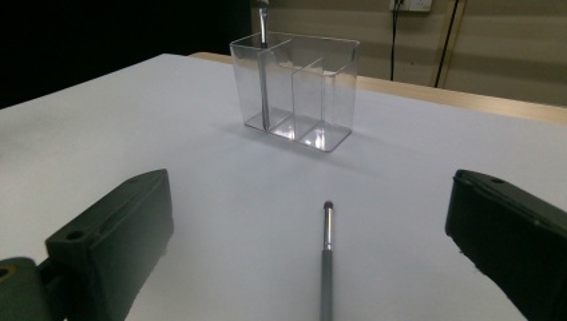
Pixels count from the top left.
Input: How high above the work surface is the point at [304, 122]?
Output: It's 2.9 centimetres up.
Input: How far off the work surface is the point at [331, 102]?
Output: It's 5.7 centimetres up.
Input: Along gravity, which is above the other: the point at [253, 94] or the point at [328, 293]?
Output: The point at [253, 94] is higher.
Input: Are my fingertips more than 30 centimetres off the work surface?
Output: nope
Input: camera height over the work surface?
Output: It's 17.9 centimetres up.
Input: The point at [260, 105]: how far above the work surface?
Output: It's 3.6 centimetres up.
